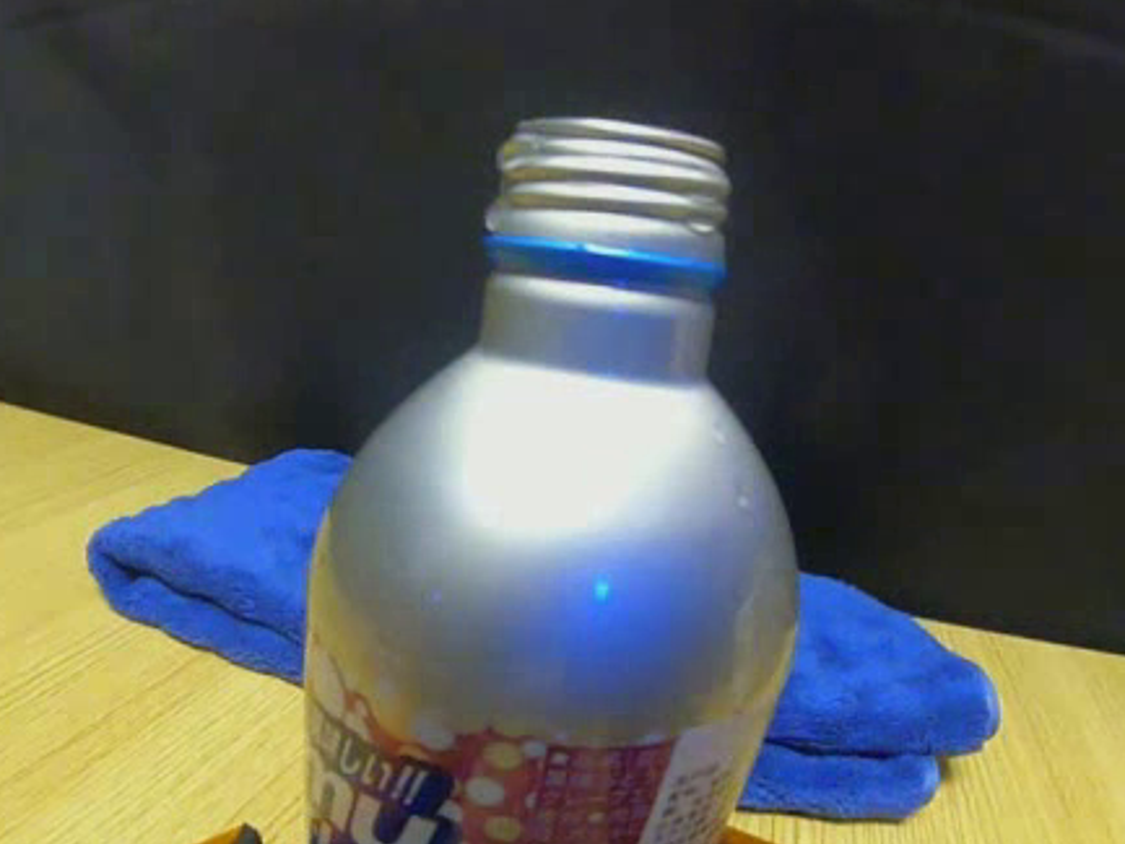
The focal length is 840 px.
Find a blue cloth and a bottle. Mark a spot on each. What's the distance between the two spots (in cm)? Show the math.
Blue cloth: at (203, 564), depth ≈ 30.8 cm
Bottle: at (549, 642), depth ≈ 7.9 cm
Difference across the image ≈ 11.0 cm
Depth difference = 30.8 - 7.9 = 22.9 cm
Total distance = √(difference across the image² + depth difference²) = √(11.0² + 22.9²) = 25.4 cm
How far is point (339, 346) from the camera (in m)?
0.429
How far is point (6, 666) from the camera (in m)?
0.279
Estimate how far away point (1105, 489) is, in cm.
30.2
